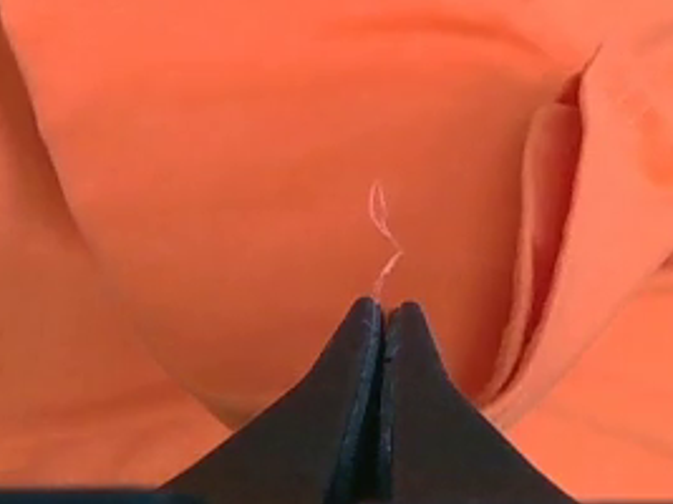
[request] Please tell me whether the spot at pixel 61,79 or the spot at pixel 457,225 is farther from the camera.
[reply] The spot at pixel 457,225
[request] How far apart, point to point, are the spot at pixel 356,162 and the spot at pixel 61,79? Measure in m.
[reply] 0.077 m
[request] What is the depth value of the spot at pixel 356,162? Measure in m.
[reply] 0.264 m
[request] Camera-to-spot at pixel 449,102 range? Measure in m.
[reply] 0.273 m
